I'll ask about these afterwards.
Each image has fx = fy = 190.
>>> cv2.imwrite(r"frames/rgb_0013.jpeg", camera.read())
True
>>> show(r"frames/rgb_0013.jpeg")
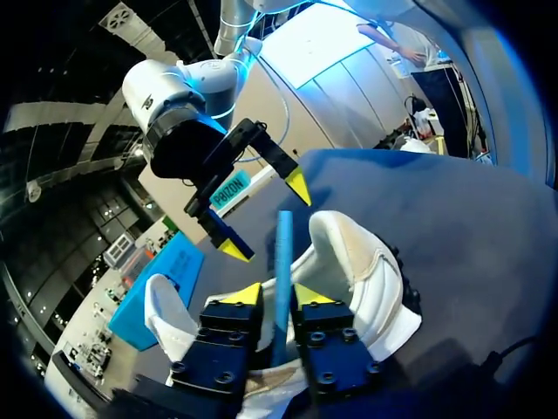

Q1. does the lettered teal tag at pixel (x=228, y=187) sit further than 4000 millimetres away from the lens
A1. No

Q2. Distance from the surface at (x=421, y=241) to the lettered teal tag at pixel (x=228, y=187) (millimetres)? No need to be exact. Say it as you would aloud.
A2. One thousand six hundred sixty-two millimetres

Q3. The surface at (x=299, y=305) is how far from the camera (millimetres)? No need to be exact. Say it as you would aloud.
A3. Eighty-five millimetres

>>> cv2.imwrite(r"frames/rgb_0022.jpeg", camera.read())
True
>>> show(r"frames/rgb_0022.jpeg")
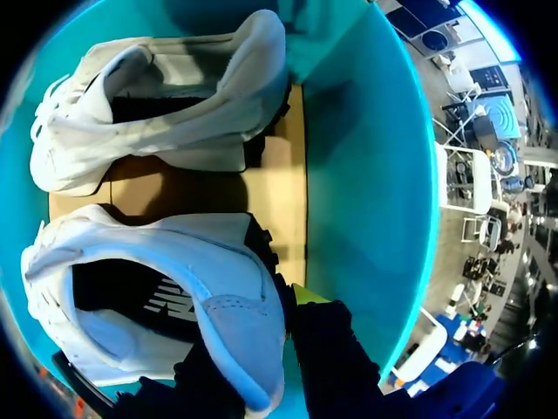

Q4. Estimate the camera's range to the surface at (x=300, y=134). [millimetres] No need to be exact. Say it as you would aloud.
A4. One hundred eighty millimetres

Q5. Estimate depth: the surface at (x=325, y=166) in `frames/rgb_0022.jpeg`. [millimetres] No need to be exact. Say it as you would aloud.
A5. One hundred fifty millimetres

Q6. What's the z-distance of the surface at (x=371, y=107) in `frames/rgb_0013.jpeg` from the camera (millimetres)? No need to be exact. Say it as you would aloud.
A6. One thousand eight hundred forty-one millimetres

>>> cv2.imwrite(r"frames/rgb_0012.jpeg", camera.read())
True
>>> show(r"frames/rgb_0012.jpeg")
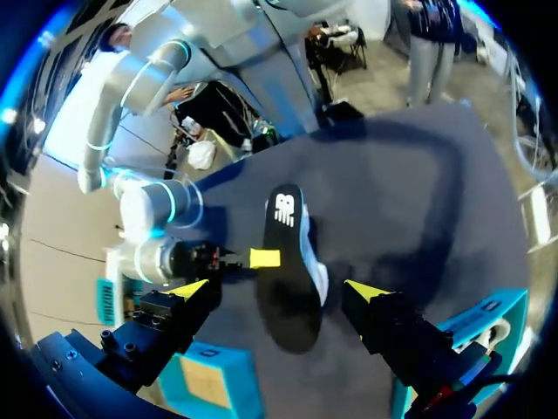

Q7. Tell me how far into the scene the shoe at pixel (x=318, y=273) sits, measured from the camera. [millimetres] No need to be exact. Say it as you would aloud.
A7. Three hundred ninety-four millimetres

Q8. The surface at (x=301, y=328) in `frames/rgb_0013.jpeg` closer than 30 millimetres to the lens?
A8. No

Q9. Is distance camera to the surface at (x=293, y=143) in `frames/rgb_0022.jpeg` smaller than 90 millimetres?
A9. No

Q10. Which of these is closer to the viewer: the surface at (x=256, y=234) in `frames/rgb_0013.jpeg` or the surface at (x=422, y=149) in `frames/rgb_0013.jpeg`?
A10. The surface at (x=256, y=234) in `frames/rgb_0013.jpeg`

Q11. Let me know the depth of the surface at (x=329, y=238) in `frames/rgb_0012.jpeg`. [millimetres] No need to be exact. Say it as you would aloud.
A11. Four hundred fifty millimetres

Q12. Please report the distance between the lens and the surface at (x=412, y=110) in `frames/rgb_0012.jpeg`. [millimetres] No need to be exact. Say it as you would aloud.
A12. Four hundred twenty-eight millimetres

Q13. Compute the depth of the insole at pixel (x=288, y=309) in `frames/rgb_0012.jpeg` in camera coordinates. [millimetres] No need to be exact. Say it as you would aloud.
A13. Two hundred twenty-six millimetres

